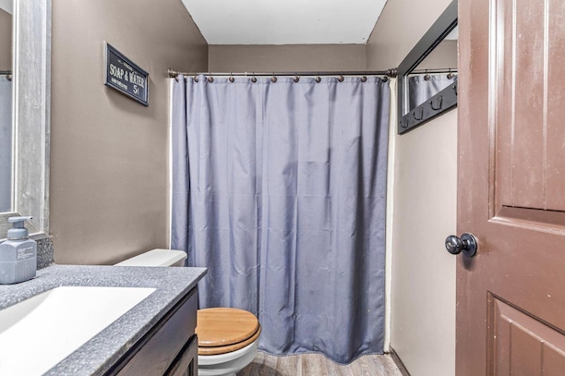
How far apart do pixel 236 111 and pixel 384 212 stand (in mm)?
1136

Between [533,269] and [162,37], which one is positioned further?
[162,37]

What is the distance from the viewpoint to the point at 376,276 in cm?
178

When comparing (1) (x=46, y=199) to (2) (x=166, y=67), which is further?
(2) (x=166, y=67)

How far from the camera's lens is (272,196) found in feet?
5.82

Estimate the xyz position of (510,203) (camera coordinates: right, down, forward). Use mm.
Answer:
(476, 33, 578)

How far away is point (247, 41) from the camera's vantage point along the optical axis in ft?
8.14

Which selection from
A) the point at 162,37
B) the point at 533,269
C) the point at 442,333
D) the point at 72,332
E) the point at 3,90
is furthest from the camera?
the point at 162,37

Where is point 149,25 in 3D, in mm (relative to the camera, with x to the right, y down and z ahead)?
(-731, -891, 1536)

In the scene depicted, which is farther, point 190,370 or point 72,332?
point 190,370

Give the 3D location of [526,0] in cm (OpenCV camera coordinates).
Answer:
(47, -36, 53)

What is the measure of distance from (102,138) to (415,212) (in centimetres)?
151

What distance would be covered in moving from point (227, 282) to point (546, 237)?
164 cm

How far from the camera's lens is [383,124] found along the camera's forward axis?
175 centimetres

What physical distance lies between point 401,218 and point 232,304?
3.90 feet

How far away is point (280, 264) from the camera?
1781 millimetres

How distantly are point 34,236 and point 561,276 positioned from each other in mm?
1303

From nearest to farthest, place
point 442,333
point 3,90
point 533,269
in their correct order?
point 533,269 → point 3,90 → point 442,333

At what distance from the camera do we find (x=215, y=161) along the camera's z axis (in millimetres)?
1800

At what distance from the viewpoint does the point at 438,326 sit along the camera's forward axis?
120 cm

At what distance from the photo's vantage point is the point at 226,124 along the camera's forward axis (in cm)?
180

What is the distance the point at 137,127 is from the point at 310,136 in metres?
0.98

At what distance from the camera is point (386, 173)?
1758 millimetres
